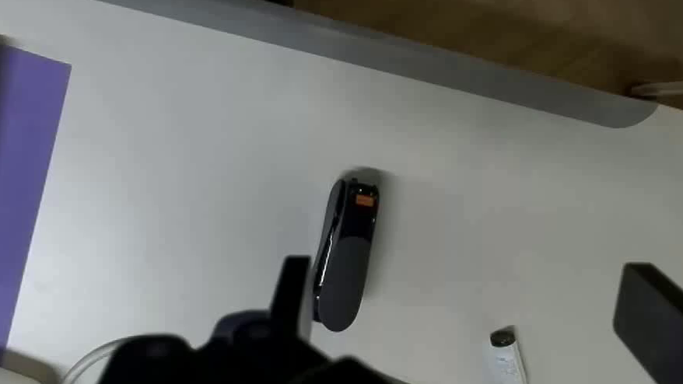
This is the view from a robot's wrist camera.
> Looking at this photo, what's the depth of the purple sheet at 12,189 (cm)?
45.3cm.
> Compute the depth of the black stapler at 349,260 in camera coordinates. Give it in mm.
462mm.
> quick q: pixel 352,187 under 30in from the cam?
Yes.
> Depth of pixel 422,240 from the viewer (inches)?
21.0in.
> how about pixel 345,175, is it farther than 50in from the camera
No.
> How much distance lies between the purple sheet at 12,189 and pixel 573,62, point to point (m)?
1.246m.
